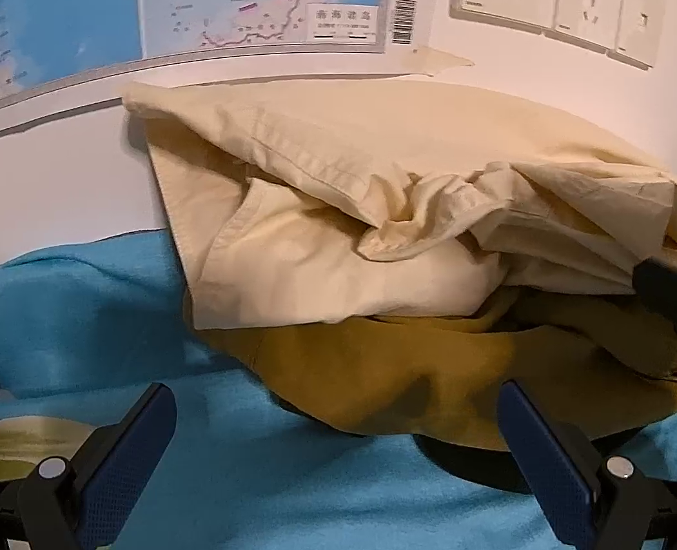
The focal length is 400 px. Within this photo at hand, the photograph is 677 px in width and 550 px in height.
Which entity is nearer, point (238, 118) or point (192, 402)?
point (238, 118)

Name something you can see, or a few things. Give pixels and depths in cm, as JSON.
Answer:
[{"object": "cream garment", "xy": [365, 216], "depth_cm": 14.0}]

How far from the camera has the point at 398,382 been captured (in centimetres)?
14.9

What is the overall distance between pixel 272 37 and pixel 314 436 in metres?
0.204

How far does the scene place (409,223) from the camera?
0.142 metres

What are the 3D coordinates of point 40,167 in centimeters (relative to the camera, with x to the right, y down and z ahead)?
(-17.4, -6.2, 17.7)

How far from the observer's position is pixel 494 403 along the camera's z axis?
0.146 m

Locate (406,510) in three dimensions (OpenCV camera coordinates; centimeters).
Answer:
(3.1, 10.8, 15.7)

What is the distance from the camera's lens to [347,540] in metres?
0.146

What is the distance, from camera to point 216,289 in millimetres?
141

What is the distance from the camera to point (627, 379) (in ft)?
0.492

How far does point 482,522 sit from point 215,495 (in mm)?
125

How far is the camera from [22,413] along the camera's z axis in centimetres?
16.1

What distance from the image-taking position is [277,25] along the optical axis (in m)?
0.174

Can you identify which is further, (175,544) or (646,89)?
(646,89)

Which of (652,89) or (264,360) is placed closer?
(264,360)

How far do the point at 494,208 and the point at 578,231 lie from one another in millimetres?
40

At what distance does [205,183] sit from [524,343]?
0.524 ft
